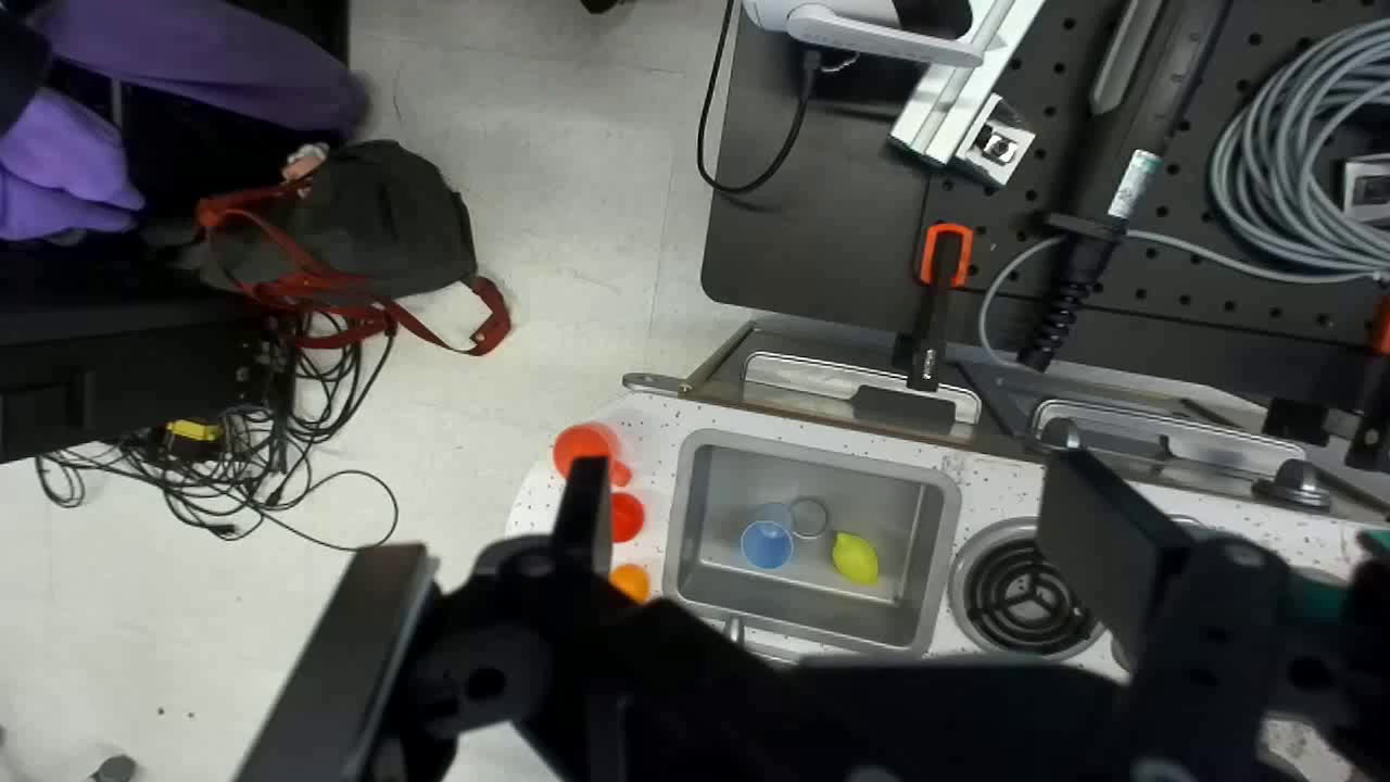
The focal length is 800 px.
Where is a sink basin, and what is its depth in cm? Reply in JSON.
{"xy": [891, 501], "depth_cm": 77.5}
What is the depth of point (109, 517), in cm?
163.4
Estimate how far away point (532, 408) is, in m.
1.397
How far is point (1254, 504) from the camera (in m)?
0.662
